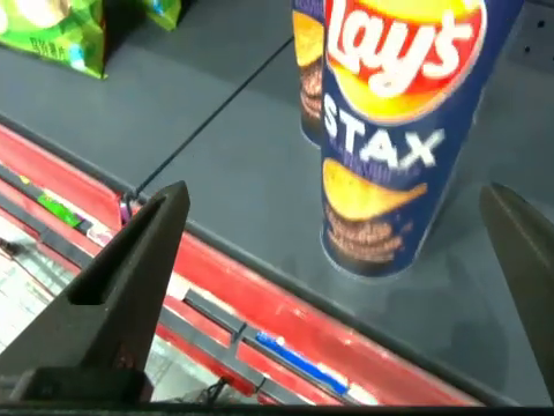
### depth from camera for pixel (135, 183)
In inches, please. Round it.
12 inches.

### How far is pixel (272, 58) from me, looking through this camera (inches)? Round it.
15 inches.

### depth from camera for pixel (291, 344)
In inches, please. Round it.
10 inches.

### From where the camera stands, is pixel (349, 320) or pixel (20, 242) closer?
Pixel (349, 320).

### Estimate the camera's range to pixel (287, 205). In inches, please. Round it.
11 inches.

